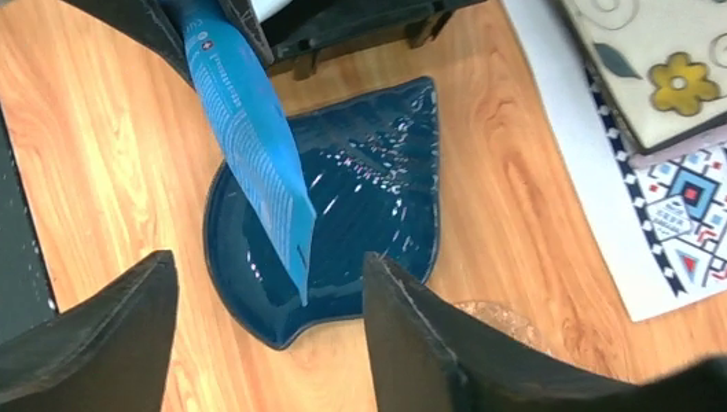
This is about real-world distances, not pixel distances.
The distance separating point <642, 304> and point <257, 125> is roughly 39 centimetres.
Point <664, 308> has a depth from the camera of 46 centimetres.
Of point <257, 125> and point <46, 139>, the more distant from the viewpoint is point <46, 139>.
Point <690, 203> appears at a camera distance of 48 centimetres.
The camera is separated from point <565, 192> by 47 centimetres.
The distance between the lens and point <102, 316> is 9 centimetres.
Straight-line distance, point <664, 308> to point <690, 203>: 8 centimetres.
